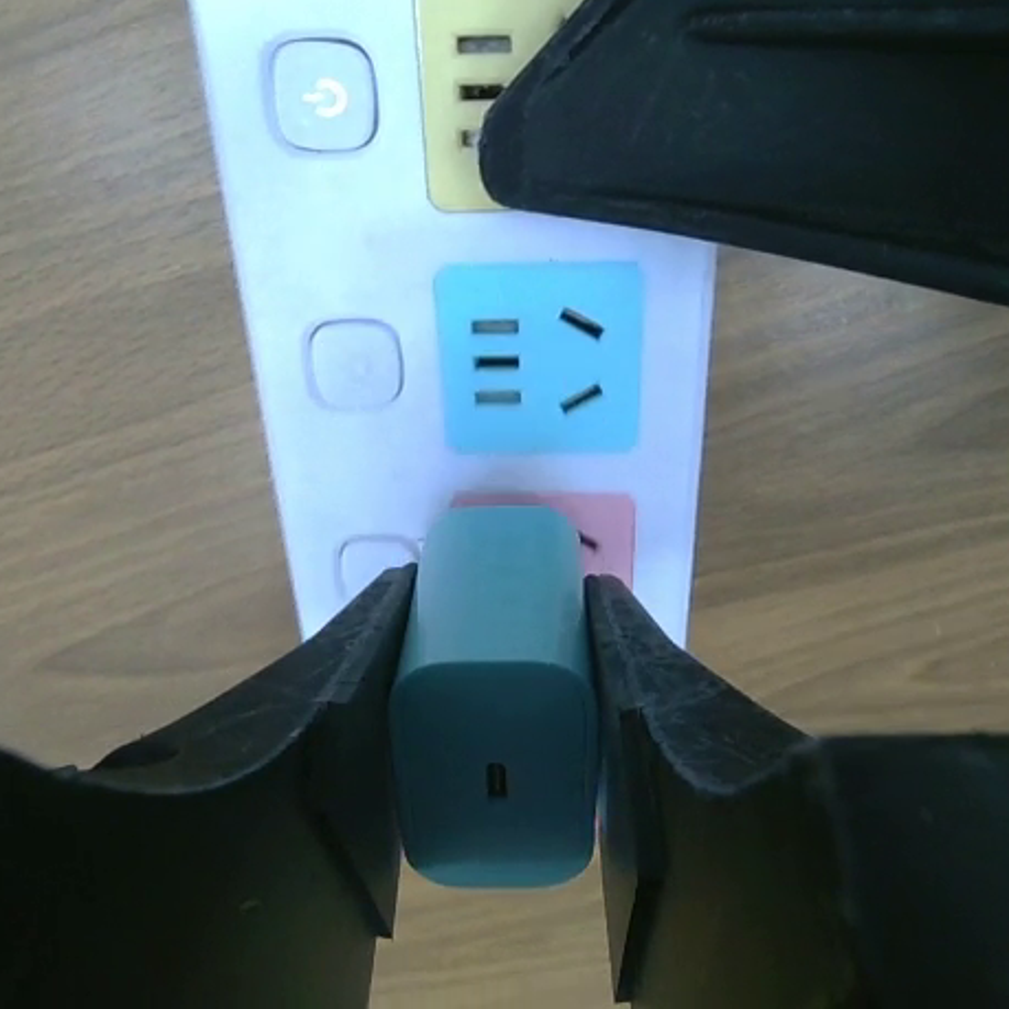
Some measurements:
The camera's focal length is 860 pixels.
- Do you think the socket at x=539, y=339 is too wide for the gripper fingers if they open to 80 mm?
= no
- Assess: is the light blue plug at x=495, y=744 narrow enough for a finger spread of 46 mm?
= yes
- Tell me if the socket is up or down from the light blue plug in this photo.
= up
